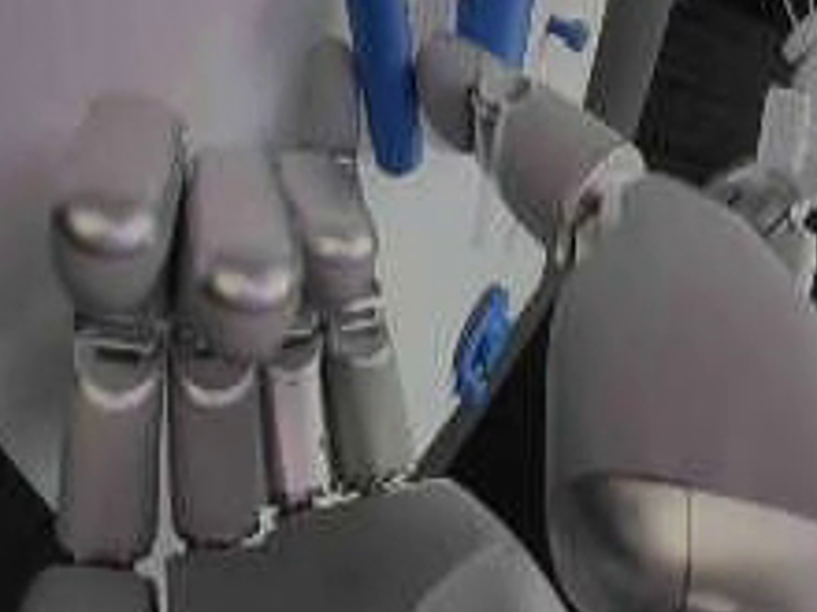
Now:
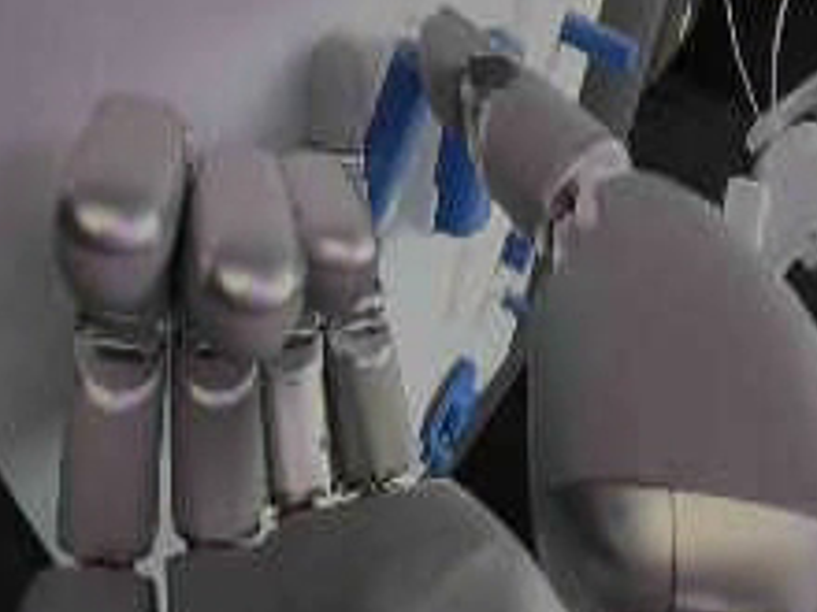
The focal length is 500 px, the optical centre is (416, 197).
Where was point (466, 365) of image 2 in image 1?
[498, 290]
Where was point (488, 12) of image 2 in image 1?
out of view
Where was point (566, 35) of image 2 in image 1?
out of view
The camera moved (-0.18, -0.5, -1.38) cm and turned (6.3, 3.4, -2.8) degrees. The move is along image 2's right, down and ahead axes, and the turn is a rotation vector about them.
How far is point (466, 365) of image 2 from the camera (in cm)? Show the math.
In image 1: (498, 290)
Lens distortion: too large to triangulate
Depth ≈ 34.5 cm
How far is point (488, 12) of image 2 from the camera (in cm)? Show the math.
In image 1: out of view, so can't triangulate
Depth ≈ 19.9 cm
